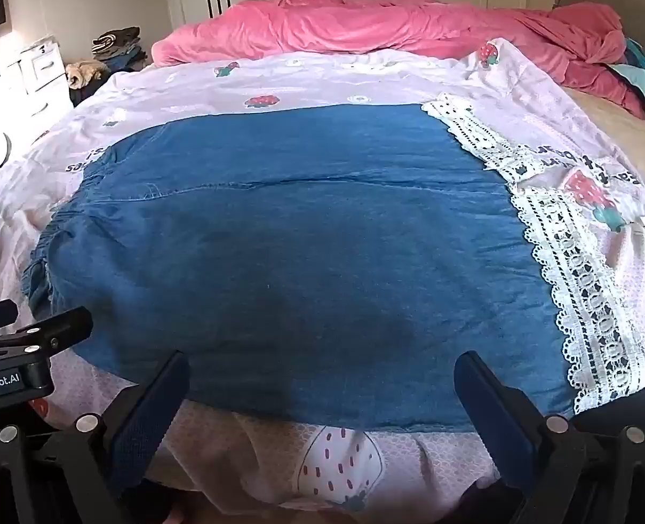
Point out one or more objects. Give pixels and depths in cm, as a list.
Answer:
- strawberry-print sheet (379, 78): 52.8 cm

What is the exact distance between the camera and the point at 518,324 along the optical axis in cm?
17.2

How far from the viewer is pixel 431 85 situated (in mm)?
487

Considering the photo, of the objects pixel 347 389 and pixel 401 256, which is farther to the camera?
pixel 401 256

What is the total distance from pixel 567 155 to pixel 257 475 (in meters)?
0.47

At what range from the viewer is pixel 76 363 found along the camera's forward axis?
185mm

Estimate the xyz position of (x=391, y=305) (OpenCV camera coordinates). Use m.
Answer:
(0.041, 0.026, 0.189)

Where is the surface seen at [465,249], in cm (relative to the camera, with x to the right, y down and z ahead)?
(10.1, -0.9, 21.5)

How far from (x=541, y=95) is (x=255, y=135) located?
1.611 feet

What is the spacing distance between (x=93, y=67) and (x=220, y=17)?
3.886ft

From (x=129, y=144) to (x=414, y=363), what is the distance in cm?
40.8

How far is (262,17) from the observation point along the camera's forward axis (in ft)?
2.26

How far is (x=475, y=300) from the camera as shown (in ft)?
0.61

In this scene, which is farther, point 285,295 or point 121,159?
point 121,159

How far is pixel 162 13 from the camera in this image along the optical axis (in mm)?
2262

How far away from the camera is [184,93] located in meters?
0.53

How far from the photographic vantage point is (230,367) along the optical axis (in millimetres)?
171

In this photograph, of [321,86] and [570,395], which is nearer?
[570,395]
